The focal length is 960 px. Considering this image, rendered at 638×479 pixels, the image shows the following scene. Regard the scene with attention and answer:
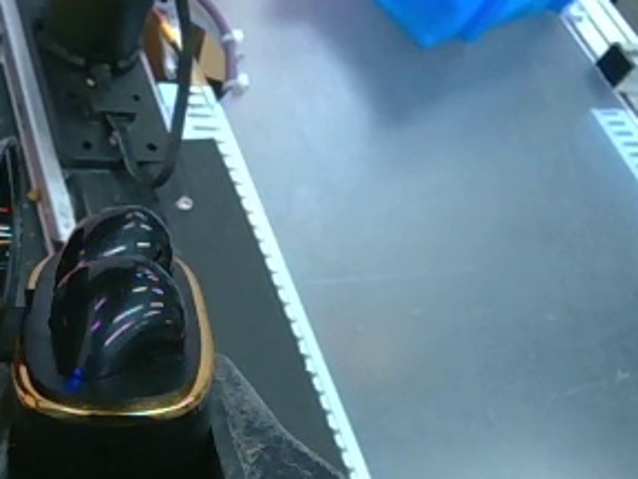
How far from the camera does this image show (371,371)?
530mm

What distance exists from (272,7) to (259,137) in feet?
0.469

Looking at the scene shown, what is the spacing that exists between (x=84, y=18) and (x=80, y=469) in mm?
488

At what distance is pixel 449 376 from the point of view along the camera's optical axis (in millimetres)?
554

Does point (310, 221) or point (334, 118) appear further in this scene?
point (334, 118)

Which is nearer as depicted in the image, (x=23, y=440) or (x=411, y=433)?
(x=23, y=440)

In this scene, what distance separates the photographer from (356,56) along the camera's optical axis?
28.09 inches

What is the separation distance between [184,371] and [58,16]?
0.492m

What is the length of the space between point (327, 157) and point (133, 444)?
0.538m

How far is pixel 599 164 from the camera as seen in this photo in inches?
30.04

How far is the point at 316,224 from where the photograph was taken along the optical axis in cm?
58.3

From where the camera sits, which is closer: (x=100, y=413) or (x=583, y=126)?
(x=100, y=413)

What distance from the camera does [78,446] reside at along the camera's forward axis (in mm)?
92

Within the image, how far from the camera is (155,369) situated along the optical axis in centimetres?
9.6

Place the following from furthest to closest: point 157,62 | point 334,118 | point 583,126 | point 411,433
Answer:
point 583,126, point 334,118, point 157,62, point 411,433

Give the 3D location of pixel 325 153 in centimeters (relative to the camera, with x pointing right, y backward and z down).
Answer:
(0.2, -62.9, -5.5)

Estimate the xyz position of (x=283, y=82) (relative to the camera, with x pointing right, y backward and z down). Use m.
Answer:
(-0.026, -0.656, -0.106)

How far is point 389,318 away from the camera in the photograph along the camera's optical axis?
0.562 meters

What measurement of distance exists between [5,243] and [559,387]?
0.524m

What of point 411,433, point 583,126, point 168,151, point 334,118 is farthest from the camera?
point 583,126

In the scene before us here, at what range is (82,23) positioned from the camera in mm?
546

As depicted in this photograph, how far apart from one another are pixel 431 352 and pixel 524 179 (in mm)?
196

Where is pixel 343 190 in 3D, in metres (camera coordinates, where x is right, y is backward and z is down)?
(0.012, -0.613, -0.030)
